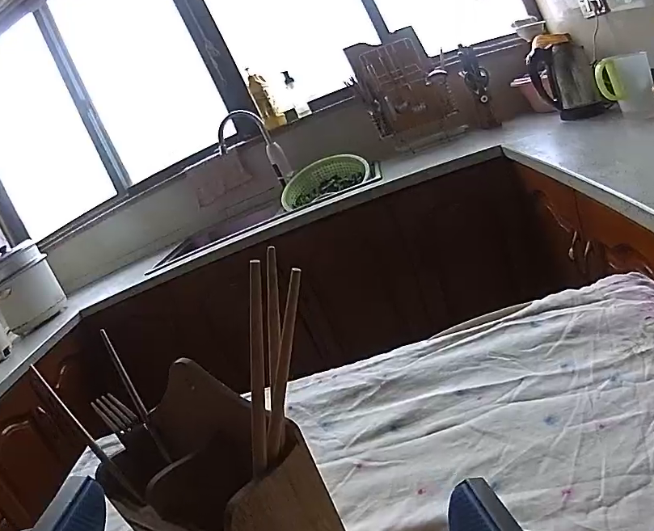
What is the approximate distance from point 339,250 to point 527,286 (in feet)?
1.834

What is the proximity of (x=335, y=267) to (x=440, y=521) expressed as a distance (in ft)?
3.686

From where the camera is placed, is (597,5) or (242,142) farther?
(242,142)

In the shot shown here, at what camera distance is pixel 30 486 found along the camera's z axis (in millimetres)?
1060

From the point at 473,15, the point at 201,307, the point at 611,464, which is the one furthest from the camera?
the point at 473,15

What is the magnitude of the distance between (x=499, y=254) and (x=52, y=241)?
1954 millimetres

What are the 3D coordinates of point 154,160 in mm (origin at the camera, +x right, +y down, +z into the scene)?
(-763, -495, 2136)

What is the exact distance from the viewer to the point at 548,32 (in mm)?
1750

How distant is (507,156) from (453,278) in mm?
382

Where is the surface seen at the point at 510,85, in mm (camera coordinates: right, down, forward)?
(654, -654, 1610)

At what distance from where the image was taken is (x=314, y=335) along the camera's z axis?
4.935 ft

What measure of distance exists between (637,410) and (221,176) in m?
1.770

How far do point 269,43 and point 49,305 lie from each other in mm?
1362

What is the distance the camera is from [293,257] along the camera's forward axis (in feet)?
4.664

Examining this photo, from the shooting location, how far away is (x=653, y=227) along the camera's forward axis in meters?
0.540

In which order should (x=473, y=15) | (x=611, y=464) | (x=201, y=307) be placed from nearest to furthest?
(x=611, y=464), (x=201, y=307), (x=473, y=15)

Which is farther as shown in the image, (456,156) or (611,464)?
(456,156)

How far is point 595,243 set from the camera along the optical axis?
82.6cm

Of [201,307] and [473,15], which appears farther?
[473,15]

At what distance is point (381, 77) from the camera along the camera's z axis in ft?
5.266

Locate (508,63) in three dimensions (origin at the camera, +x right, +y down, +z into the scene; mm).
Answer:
(668, -752, 1633)

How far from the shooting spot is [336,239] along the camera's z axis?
1398mm

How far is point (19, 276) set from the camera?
5.112 ft
